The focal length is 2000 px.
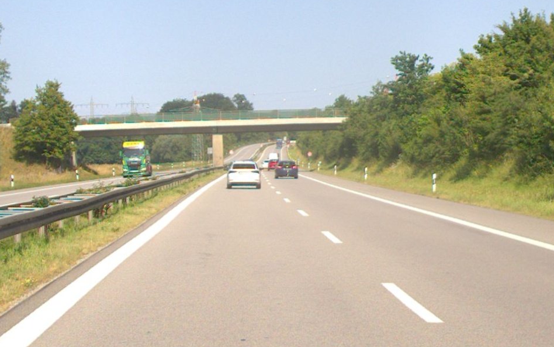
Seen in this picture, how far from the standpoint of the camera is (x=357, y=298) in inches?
843

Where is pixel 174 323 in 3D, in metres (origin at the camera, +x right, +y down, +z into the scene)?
(-0.93, 1.36, 18.17)

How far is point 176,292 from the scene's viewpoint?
879 inches

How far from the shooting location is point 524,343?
16.4m

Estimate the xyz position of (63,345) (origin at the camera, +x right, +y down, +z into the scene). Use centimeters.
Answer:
(-171, 137, 1599)

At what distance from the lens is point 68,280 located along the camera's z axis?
24.3 metres

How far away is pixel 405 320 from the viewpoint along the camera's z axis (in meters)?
18.6

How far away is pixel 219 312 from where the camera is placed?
1945 centimetres

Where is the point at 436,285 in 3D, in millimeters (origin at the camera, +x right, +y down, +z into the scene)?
(1889, 1318, 23770)

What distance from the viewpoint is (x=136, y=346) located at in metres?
16.1

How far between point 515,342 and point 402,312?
304 centimetres

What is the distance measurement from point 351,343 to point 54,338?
2.46 metres

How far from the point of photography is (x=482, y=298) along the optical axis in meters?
21.5

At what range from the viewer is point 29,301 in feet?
68.2
